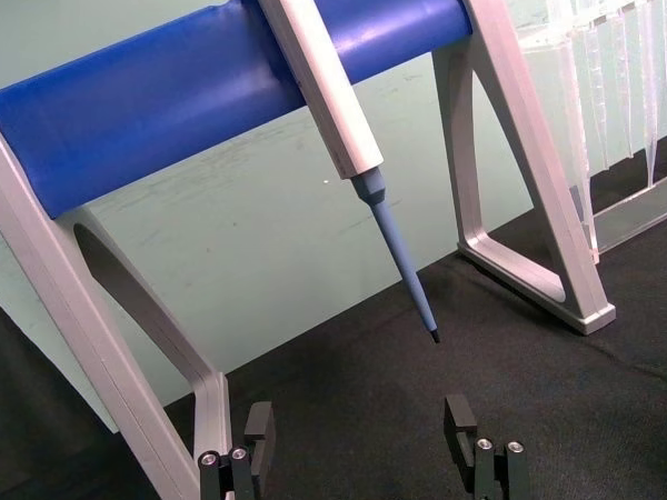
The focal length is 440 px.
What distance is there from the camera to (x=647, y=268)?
33.2 cm

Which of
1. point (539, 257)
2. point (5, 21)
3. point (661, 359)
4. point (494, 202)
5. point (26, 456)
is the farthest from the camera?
point (494, 202)

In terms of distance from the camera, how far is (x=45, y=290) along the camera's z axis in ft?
0.794

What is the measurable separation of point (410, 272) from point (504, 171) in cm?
62.1

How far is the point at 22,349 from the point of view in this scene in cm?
60.4

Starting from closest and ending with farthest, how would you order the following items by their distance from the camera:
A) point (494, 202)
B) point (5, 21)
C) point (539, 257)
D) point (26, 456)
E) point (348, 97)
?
point (348, 97), point (539, 257), point (5, 21), point (26, 456), point (494, 202)

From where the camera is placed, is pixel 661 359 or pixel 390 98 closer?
pixel 661 359

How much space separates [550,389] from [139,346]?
2.037 feet

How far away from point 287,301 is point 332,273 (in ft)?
0.309

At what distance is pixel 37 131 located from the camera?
235 mm

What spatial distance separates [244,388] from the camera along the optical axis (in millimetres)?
387

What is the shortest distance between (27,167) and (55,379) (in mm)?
521

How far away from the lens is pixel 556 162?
0.920 feet

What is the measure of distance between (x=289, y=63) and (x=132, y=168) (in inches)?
4.13

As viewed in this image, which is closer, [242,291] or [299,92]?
[299,92]

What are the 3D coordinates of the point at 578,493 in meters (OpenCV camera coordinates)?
(0.124, 0.123, 0.219)

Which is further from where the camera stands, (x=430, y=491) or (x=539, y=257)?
(x=539, y=257)

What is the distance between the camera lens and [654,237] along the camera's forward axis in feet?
1.176

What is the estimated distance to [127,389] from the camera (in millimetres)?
258

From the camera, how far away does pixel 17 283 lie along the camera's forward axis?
0.611m

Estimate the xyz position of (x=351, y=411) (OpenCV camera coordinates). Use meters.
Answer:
(0.013, 0.114, 0.310)

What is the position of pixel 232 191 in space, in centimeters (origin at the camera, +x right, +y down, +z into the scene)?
(-15.4, -9.0, 67.3)

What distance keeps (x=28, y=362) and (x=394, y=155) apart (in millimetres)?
620
